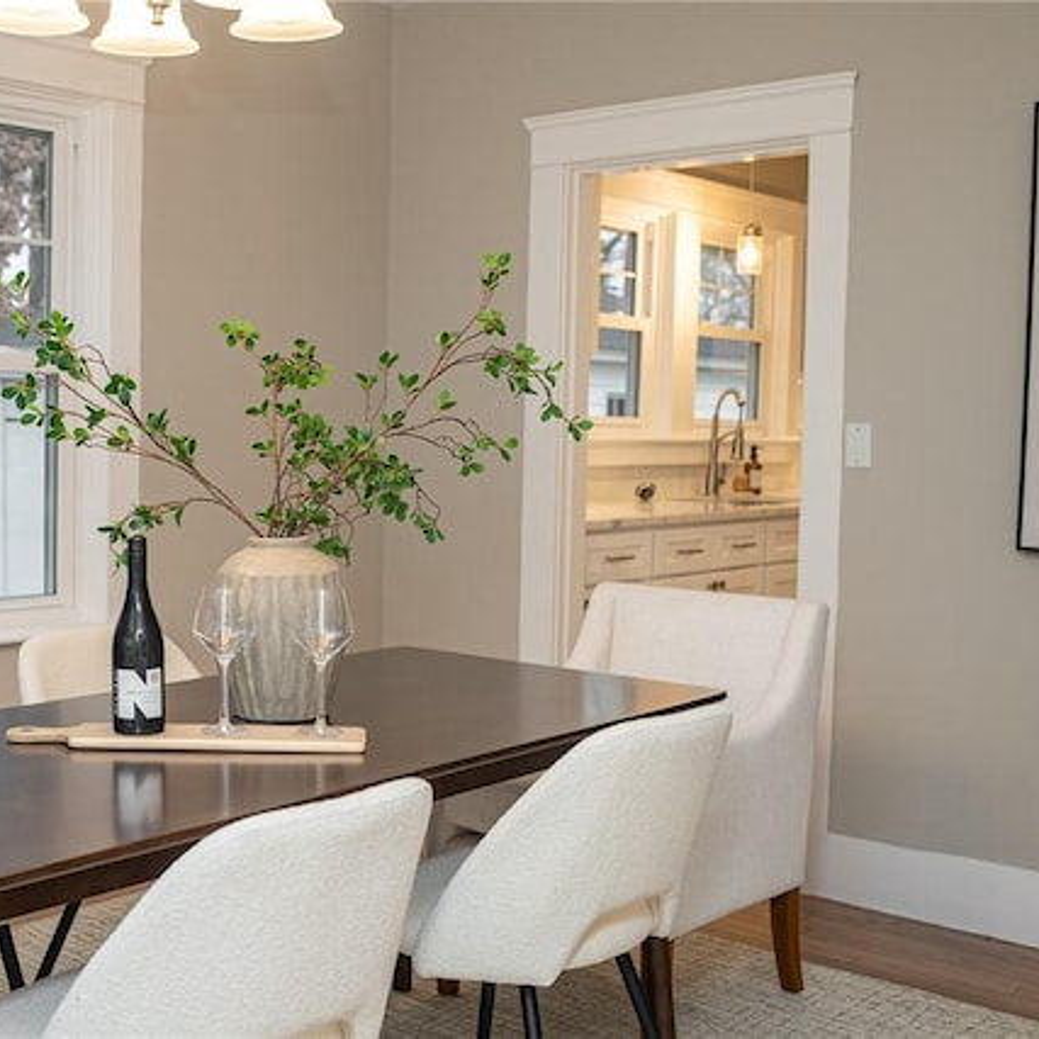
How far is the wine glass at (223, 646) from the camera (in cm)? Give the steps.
Opposite edges: (201, 592), (234, 731)
Actual size ≈ 22.5 cm
Apparent size = √((234 − 201)² + (731 − 592)²) = 143 px
Focal length ≈ 1550 px
Depth = focal length × actual size ÷ apparent size = 1550 × 22.5 ÷ 143 = 243.9 cm
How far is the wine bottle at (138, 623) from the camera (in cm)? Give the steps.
Opposite edges: (139, 535), (138, 735)
Actual size ≈ 30.9 cm
Apparent size = √((139 − 138)² + (735 − 535)²) = 200 px
Depth = focal length × actual size ÷ apparent size = 1550 × 30.9 ÷ 200 = 239.5 cm
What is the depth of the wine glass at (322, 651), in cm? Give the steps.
Opposite edges: (302, 585), (329, 729)
Actual size ≈ 23.2 cm
Apparent size = √((329 − 302)² + (729 − 585)²) = 147 px
Depth = focal length × actual size ÷ apparent size = 1550 × 23.2 ÷ 147 = 244.6 cm
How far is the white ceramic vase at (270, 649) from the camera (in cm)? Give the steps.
Opposite edges: (279, 538), (279, 723)
Actual size ≈ 29.6 cm
Apparent size = 723 − 538 = 185 px
Depth = focal length × actual size ÷ apparent size = 1550 × 29.6 ÷ 185 = 248.0 cm
